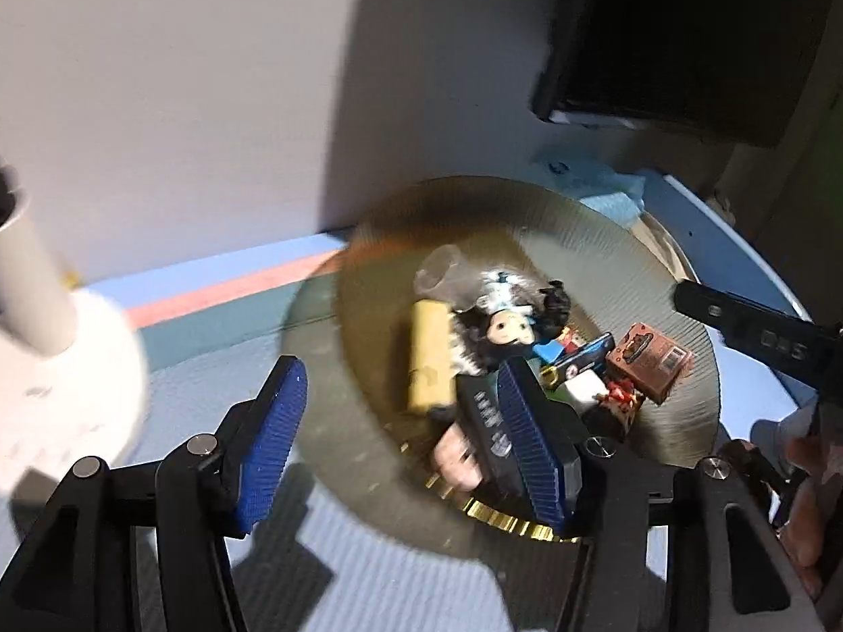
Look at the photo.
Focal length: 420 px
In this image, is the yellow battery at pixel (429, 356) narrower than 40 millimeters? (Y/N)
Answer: Y
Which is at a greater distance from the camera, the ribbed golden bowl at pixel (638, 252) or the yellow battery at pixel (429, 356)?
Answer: The ribbed golden bowl
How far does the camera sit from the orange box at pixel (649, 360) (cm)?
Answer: 25 centimeters
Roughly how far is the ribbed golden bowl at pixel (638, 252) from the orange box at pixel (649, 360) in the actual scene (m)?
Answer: 0.10 meters
